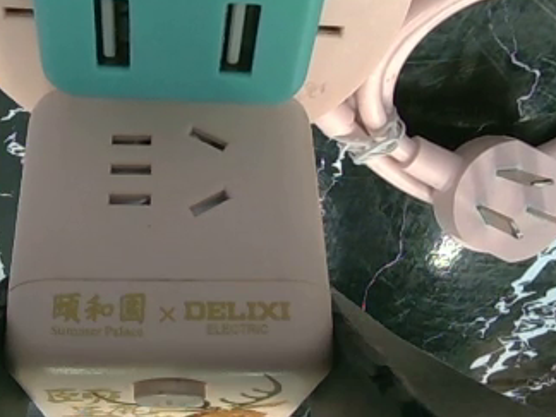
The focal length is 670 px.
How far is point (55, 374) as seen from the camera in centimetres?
10.5

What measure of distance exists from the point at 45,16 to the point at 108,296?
0.148 feet

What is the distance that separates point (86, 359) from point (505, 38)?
0.14 meters

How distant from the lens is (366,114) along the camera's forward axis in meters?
0.19

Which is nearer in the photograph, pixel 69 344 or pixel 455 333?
pixel 69 344

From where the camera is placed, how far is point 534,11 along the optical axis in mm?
185

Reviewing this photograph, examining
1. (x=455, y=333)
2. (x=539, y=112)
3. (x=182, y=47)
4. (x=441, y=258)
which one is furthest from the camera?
(x=455, y=333)

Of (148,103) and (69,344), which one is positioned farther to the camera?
(148,103)

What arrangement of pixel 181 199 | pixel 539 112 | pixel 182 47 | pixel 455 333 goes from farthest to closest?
pixel 455 333 → pixel 539 112 → pixel 181 199 → pixel 182 47

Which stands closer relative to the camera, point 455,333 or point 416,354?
point 416,354

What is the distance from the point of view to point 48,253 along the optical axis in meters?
0.11

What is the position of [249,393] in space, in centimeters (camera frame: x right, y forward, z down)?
(-0.5, 11.8, 3.2)

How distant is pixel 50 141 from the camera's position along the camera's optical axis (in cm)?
11.9

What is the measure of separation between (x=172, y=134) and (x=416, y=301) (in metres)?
0.20

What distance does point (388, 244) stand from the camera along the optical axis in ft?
0.88

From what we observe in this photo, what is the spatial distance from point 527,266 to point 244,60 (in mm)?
217

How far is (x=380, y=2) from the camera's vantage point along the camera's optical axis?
14.4cm

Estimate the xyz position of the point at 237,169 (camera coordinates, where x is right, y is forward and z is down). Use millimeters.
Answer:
(-7, 121, -7)

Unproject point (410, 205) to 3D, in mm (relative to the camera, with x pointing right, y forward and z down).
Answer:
(47, 248, -1)

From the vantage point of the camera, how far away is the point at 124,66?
0.10m

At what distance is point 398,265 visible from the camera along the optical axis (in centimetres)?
27.8

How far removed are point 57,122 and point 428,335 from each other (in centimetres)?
24.7

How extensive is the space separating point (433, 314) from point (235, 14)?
9.60 inches
